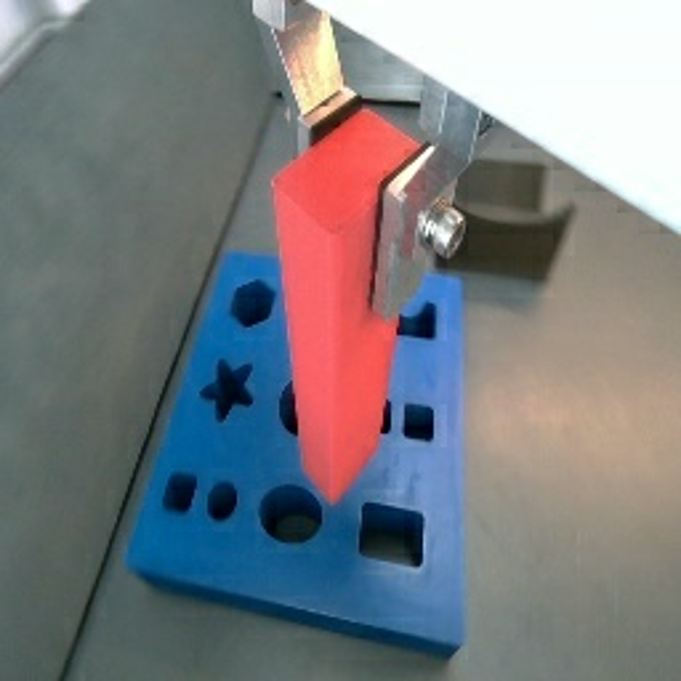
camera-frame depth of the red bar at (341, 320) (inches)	5.5
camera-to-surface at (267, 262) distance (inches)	15.9
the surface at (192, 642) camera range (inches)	12.1
